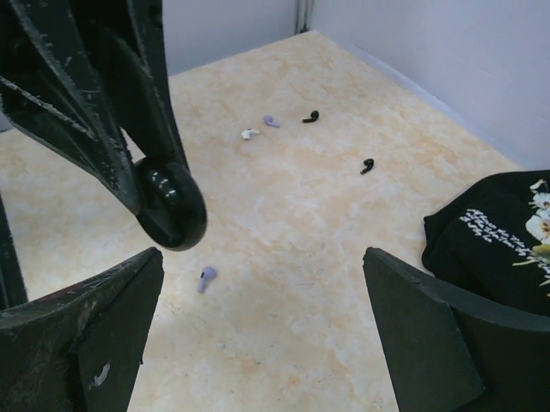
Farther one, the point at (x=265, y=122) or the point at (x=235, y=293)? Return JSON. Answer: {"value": "point at (x=265, y=122)"}
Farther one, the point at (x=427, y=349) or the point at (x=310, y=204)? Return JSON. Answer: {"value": "point at (x=310, y=204)"}
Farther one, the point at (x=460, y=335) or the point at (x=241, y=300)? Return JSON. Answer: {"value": "point at (x=241, y=300)"}
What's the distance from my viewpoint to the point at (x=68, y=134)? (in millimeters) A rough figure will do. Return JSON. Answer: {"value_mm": 154}
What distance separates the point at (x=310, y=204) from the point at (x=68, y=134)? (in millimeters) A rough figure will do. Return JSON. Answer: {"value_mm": 363}
